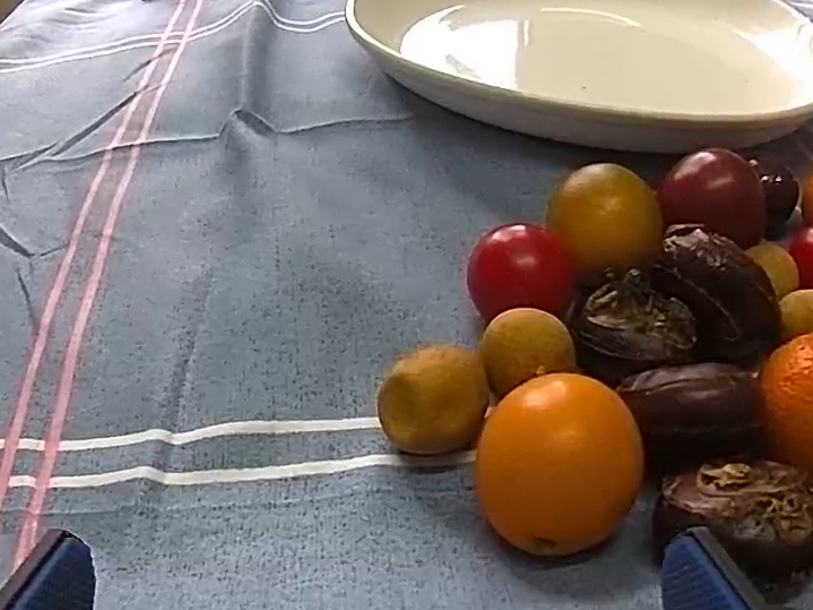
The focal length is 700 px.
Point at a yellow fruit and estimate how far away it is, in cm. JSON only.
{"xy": [431, 400], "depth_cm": 16.3}
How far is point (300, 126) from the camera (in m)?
0.297
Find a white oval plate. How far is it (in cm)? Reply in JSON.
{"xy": [569, 42], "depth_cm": 34.4}
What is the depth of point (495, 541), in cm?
15.4
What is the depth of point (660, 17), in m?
0.367
